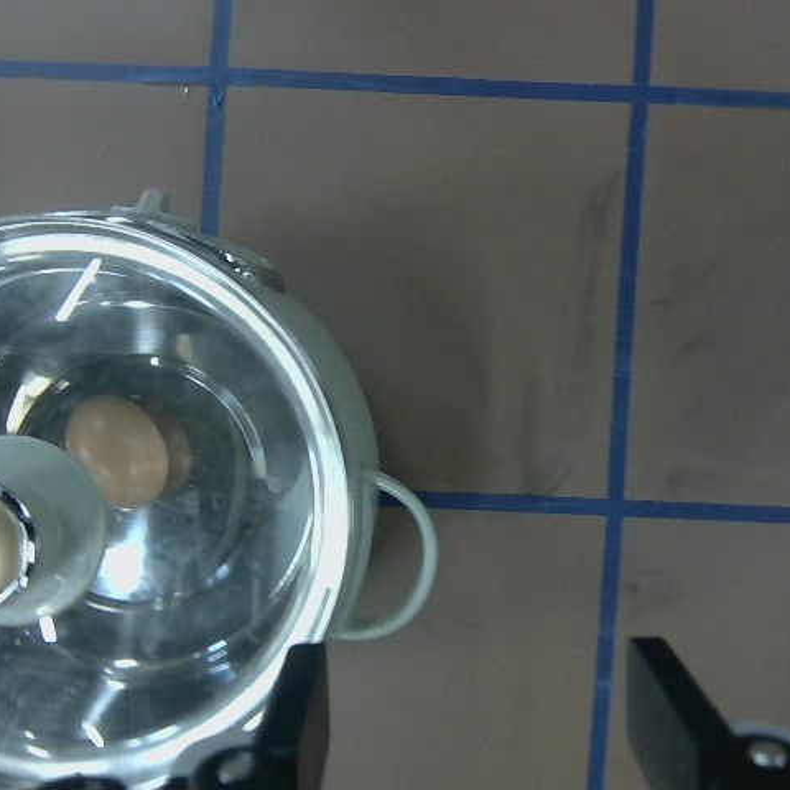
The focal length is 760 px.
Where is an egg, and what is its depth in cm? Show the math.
Location: (114, 440)
Edge pixels: (86, 402), (156, 497)
Size in pixels = √((156 - 86)² + (497 - 402)²) = 118 px
Real size ≈ 5.7 cm
Depth = focal length × real size / size in pixels = 760 × 5.7 / 118 = 36.7 cm
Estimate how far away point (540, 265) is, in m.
0.437
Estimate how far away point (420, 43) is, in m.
0.434
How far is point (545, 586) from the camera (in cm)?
44.1
